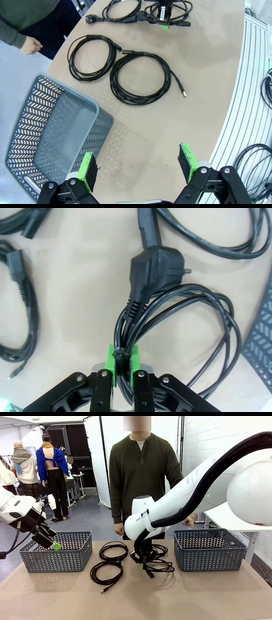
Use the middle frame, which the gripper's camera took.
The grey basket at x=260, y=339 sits 0.165 metres from the camera.
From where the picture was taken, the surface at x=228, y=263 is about 0.153 metres away.
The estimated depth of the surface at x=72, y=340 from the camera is 0.177 metres.
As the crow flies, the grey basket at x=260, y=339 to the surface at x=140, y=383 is 0.186 metres.
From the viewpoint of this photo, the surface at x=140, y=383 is 0.091 metres away.
